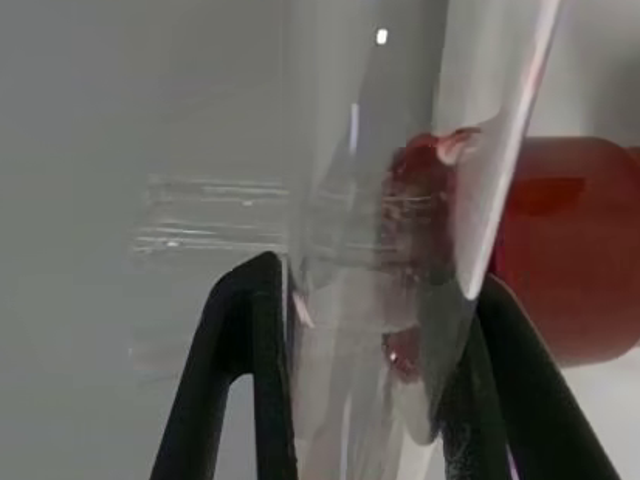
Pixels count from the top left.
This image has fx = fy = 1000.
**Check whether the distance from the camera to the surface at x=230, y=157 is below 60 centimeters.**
Yes.

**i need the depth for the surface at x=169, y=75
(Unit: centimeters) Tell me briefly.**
The range from the camera to the surface at x=169, y=75 is 42.3 centimeters.

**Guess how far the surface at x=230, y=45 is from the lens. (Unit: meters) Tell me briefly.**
The surface at x=230, y=45 is at a depth of 0.431 meters.

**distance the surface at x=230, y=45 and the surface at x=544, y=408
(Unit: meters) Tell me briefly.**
A string stretched from the surface at x=230, y=45 to the surface at x=544, y=408 would measure 0.347 meters.

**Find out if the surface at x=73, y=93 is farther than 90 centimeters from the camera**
No.

